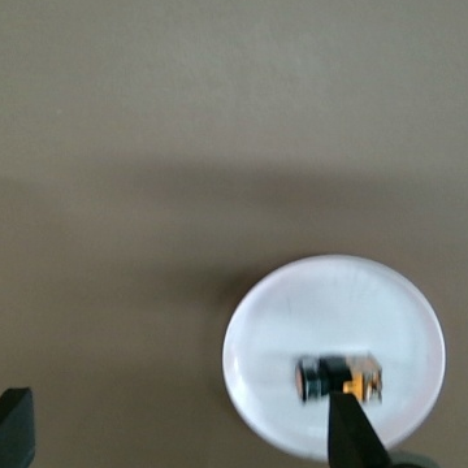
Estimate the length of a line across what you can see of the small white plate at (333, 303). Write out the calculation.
True size ≈ 18.6 cm
Edges: (224, 376), (441, 335)
Apparent size = sqrt((441 - 224)^2 + (376 - 335)^2) = 221 px
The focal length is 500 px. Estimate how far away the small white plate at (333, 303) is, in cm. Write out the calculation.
Distance = focal length * true size / apparent size = 500 * 18.6 / 221 = 42.1 cm
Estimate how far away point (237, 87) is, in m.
0.41
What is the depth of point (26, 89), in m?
0.42
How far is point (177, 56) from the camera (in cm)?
40.6
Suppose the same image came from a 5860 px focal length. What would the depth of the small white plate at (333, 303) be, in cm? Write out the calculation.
Distance = focal length * true size / apparent size = 5860 * 18.6 / 221 = 493.2 cm
